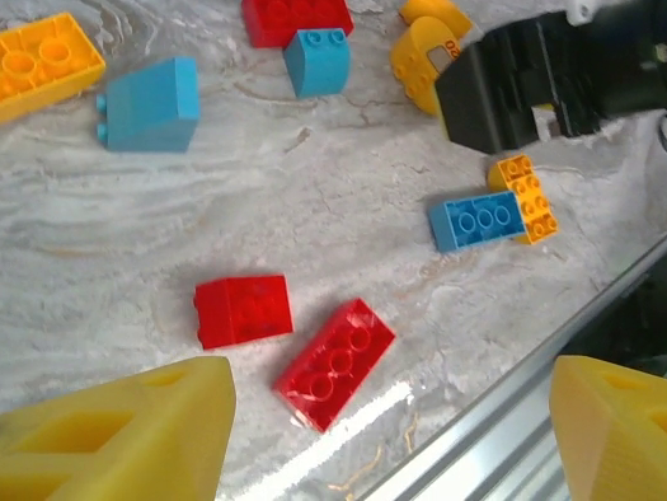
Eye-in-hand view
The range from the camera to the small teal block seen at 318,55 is 29.9 cm.
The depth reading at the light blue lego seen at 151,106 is 23.5 cm.
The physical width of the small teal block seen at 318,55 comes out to 3.9 cm.
